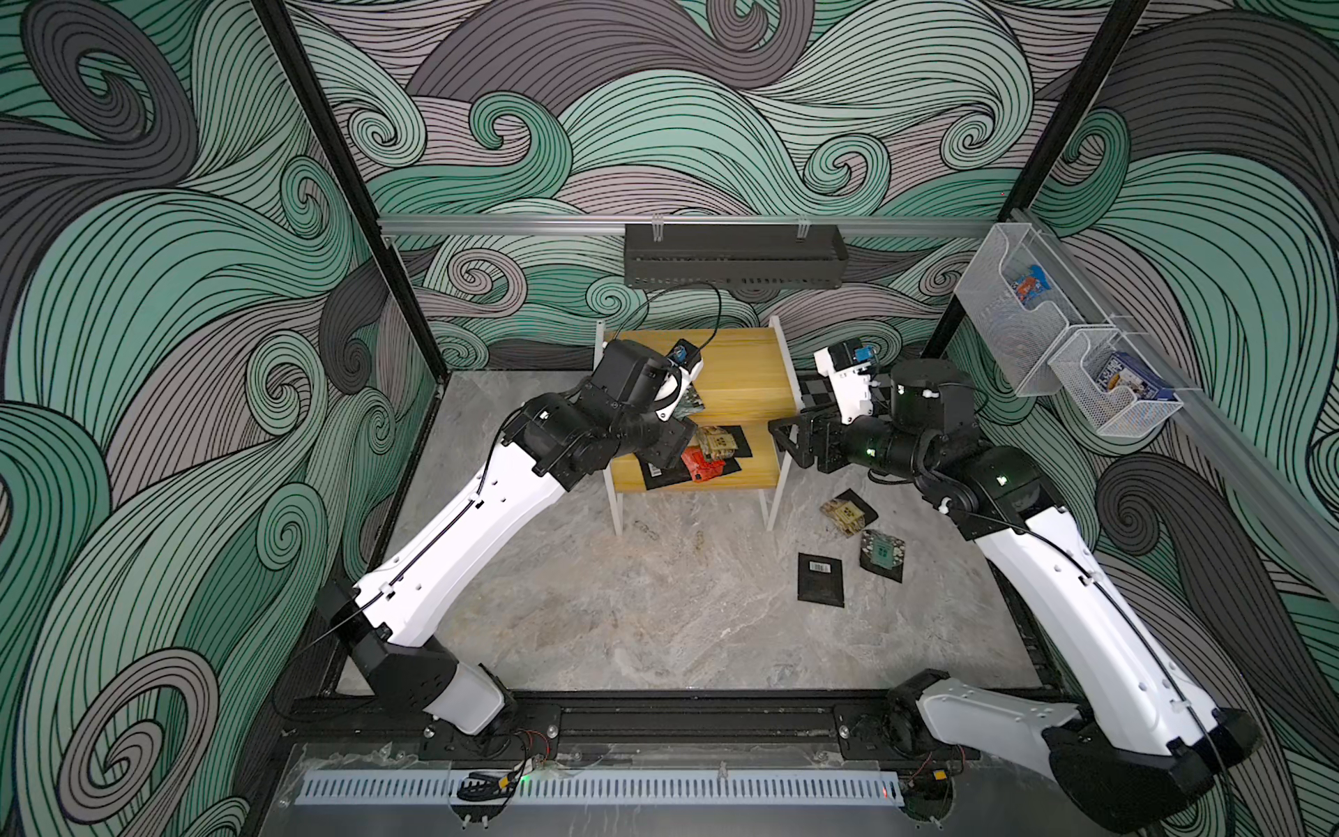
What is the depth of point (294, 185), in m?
0.787
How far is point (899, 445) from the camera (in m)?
0.522
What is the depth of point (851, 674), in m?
0.804
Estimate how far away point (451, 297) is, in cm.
112.9
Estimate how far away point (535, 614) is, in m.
0.864
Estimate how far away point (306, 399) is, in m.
0.809
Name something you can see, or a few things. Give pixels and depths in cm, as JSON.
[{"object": "oolong tea bag on shelf top", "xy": [844, 516], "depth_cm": 97.6}, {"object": "jasmine tea bag", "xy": [883, 554], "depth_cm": 92.9}, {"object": "black tea bag with barcode", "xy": [820, 578], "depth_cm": 90.5}, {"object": "white slotted cable duct", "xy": [756, 785], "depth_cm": 71.0}, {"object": "black tea bag", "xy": [681, 473], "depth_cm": 85.2}, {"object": "black base rail", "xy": [692, 727], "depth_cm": 75.9}]
